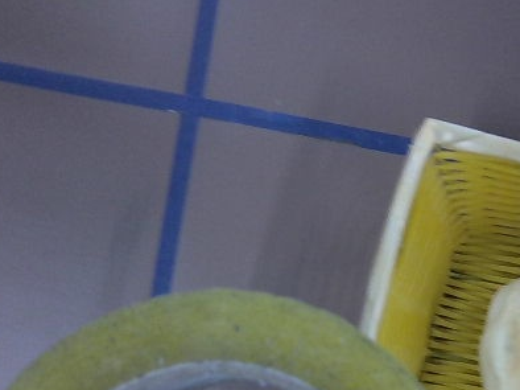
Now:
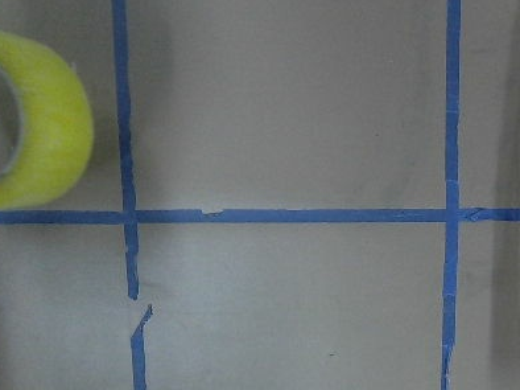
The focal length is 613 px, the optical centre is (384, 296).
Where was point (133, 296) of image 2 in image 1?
out of view
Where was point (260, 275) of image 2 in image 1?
out of view
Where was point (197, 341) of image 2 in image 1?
out of view
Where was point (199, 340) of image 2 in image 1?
out of view
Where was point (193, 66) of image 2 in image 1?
out of view
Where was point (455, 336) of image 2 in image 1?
out of view
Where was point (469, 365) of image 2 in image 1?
out of view
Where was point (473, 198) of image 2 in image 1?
out of view
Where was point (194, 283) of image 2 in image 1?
out of view
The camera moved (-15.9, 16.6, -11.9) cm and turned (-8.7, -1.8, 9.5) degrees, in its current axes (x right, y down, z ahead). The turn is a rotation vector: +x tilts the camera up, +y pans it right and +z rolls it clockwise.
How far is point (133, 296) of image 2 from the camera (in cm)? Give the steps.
Match in image 1: out of view, so can't triangulate
Depth ≈ 47.1 cm
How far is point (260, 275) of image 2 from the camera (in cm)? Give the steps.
Match in image 1: out of view, so can't triangulate
Depth ≈ 46.9 cm
